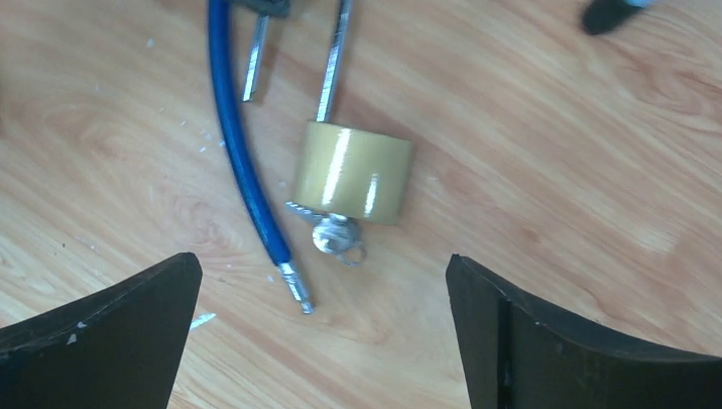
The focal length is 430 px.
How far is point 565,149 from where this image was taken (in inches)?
9.41

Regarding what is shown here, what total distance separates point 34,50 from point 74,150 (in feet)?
0.20

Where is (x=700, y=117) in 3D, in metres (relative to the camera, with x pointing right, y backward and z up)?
(0.179, -0.238, 0.046)

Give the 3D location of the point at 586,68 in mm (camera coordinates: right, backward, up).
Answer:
(119, -236, 72)

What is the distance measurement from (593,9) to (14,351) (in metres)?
0.26

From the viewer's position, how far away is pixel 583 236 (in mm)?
242

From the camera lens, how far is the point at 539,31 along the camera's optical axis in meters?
0.23

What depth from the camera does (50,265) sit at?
0.24 m

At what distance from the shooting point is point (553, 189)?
24.0cm

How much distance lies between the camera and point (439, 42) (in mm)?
234

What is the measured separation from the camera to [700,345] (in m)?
0.25

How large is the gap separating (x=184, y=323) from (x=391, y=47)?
0.574 feet

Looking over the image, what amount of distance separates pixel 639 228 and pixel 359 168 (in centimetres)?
15.7

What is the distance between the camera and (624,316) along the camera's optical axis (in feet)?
0.81

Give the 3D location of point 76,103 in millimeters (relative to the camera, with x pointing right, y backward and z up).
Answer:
(-162, -236, 57)

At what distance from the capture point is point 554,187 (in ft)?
0.79

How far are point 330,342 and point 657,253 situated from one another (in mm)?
187

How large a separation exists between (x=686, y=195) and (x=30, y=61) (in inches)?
14.56
